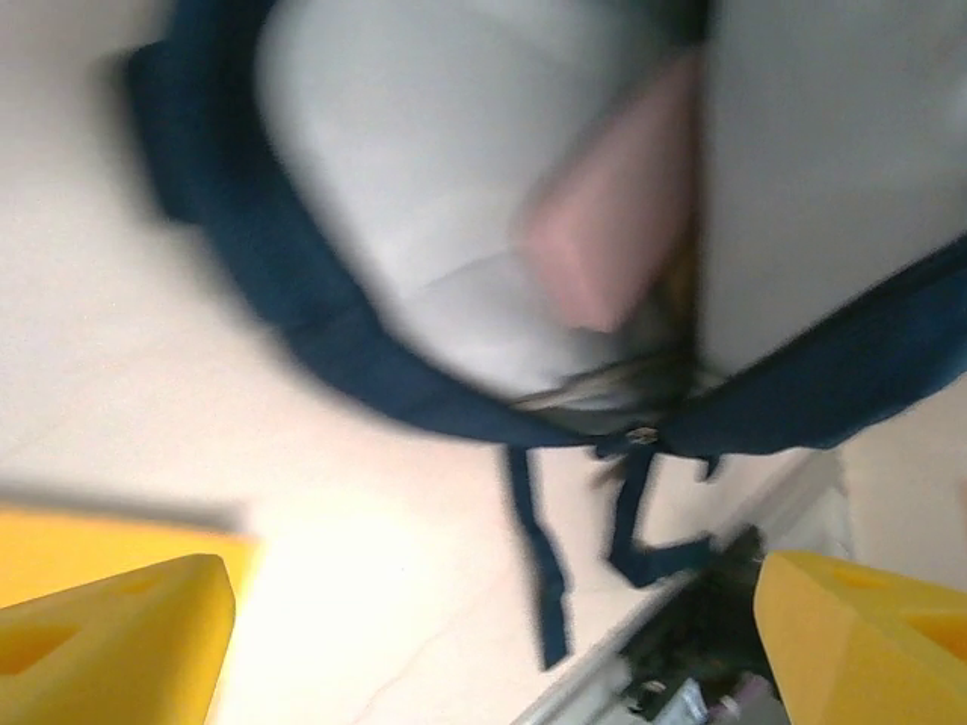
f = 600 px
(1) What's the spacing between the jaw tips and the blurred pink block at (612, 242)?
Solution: approx. 28.5 cm
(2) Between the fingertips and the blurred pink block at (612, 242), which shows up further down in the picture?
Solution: the fingertips
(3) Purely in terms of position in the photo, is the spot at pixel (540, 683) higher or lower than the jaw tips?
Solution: lower
